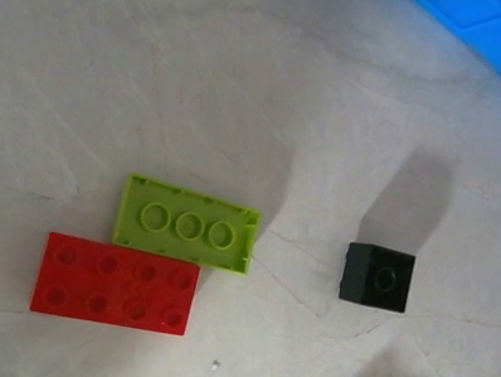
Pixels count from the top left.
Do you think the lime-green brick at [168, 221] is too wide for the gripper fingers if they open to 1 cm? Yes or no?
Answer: Yes.
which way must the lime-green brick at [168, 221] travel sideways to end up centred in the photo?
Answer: right
